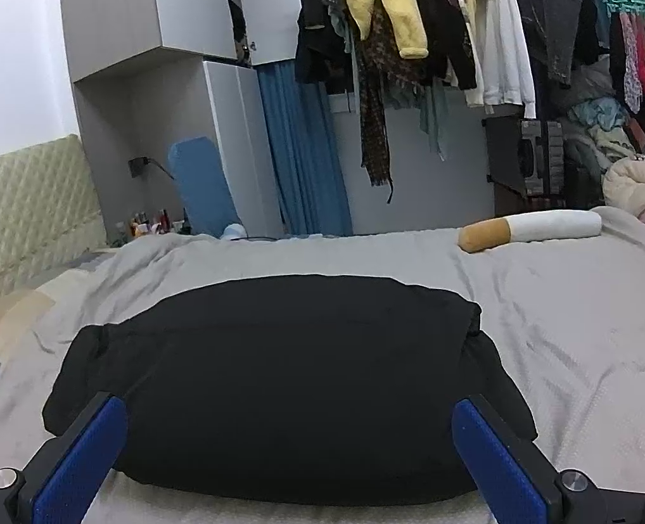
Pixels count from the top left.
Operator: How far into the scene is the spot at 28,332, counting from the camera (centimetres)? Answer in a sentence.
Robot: The estimated depth of the spot at 28,332 from the camera is 70.5cm.
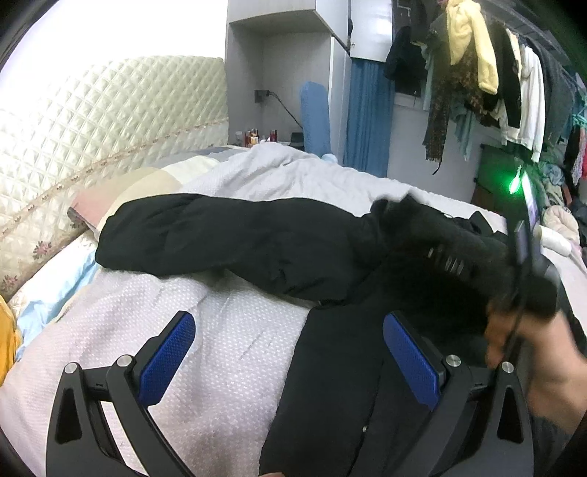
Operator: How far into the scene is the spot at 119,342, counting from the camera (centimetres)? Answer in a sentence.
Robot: The estimated depth of the spot at 119,342 from the camera is 20.7cm.
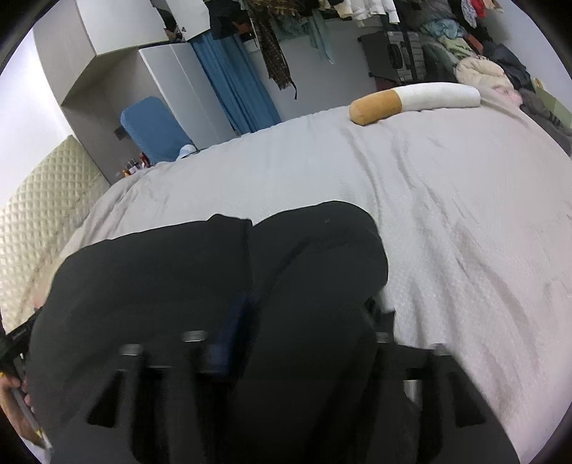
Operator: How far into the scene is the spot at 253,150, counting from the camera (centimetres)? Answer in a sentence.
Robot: The estimated depth of the spot at 253,150 from the camera is 54.4cm.
